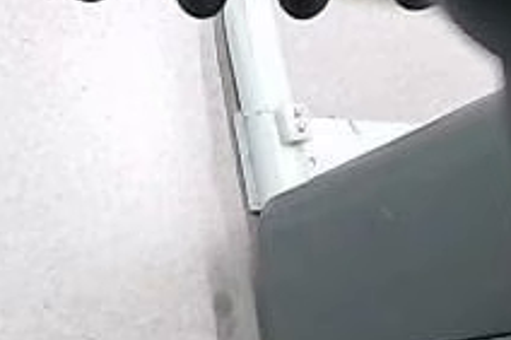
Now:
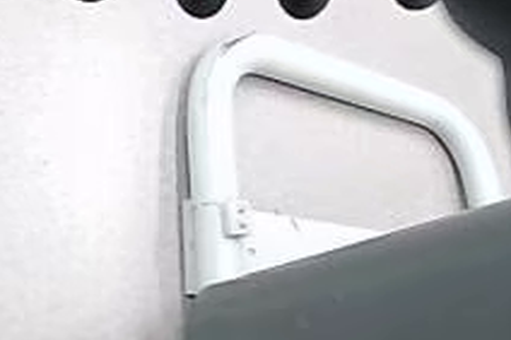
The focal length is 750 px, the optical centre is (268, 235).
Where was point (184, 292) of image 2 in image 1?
[247, 209]
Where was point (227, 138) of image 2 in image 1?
[270, 40]
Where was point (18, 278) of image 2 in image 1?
[74, 210]
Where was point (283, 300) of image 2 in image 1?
[361, 192]
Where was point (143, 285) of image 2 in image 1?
[204, 207]
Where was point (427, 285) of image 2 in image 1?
out of view
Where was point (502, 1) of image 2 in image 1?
on the gripper
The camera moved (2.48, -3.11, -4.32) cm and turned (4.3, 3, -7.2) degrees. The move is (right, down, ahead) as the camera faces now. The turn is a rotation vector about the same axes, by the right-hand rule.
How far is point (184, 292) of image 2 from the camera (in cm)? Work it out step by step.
Same point in image 1: (247, 209)
Lens distortion: small
Without the rotation = (247, 209) rotated by (-4.3, -3, 7.2) degrees = (208, 260)
Parallax in y = 260 - 292 = -32 px
Pixels from centre = 260 - 235 = 25 px
Depth = (focal length × move down - pixels from centre × move ahead) / parallax = (750 × (-3.11) - 25 × (-4.32)) / (-32) = (-2332.5 - (-108)) / (-32) = -2224.5 / (-32) = 69.5 cm
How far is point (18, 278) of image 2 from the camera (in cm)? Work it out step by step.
Same point in image 1: (74, 210)
Lens distortion: small
Without the rotation = (74, 210) rotated by (-4.3, -3, 7.2) degrees = (33, 239)
Parallax in y = 239 - 278 = -39 px
Pixels from centre = 239 - 235 = 4 px
Depth = (focal length × move down - pixels from centre × move ahead) / parallax = (750 × (-3.11) - 4 × (-4.32)) / (-39) = (-2332.5 - (-17.28)) / (-39) = -2315.22 / (-39) = 59.4 cm
